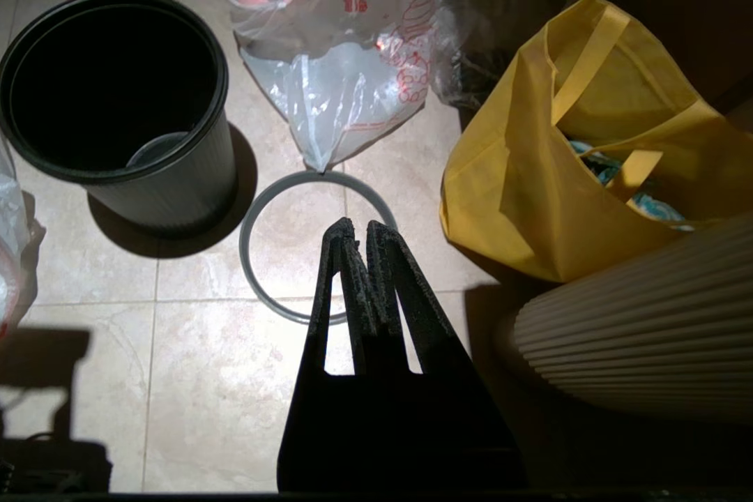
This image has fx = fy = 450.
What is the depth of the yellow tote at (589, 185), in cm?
50.1
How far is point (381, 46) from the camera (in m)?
0.754
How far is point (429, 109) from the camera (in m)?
0.811
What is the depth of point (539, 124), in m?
0.465
